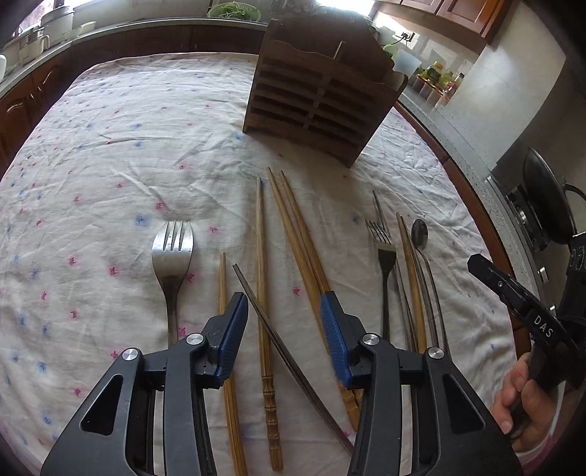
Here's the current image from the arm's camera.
<question>the camera and the spot at 177,308 less than 6 cm apart? (Y/N)</question>
<answer>N</answer>
<question>Identify whichever of the spot at 152,188 and the spot at 454,269 lies farther from the camera.</question>
<answer>spot at 454,269</answer>
<question>Pick the nearer of the spot at 278,409 and the spot at 399,199.</question>
<answer>spot at 278,409</answer>
<question>What depth does the camera see the spot at 154,320 at, in cm? Leave out the unit.</question>
<answer>11.9</answer>
<question>How far is the spot at 415,339 from where the picture was taken, in cm? Leave out the unit.</question>
<answer>16.5</answer>
